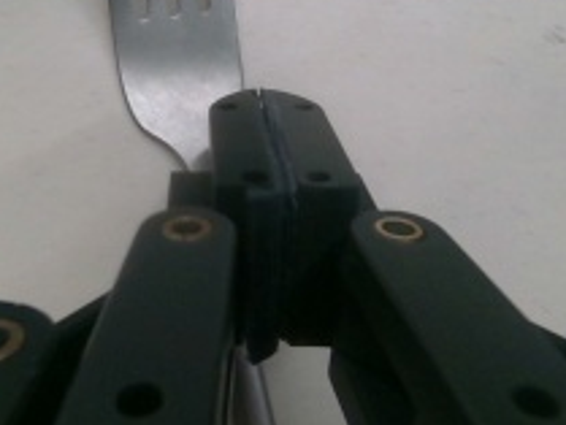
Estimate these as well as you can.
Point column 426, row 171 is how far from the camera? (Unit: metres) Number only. 0.124
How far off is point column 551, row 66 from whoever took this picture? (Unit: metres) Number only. 0.134
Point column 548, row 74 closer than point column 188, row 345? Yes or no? No
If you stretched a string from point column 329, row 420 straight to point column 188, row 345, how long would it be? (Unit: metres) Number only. 0.064
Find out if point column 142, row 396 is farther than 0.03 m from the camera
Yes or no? Yes
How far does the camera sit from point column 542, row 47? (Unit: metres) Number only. 0.134
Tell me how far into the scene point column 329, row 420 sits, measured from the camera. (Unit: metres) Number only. 0.114
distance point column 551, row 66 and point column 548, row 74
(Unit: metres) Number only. 0.002
